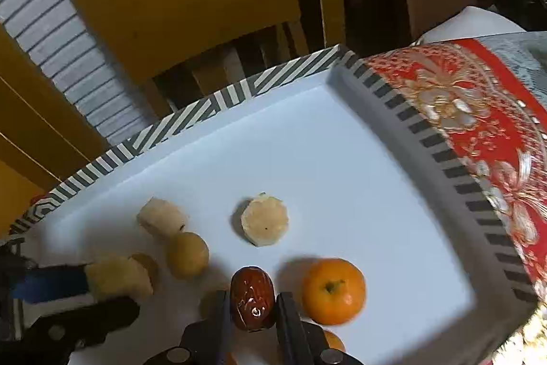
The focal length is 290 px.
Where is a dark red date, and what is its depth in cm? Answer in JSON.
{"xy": [252, 298], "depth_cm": 11.2}
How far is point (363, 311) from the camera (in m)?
0.149
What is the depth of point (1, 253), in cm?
11.6
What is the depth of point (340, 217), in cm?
17.3
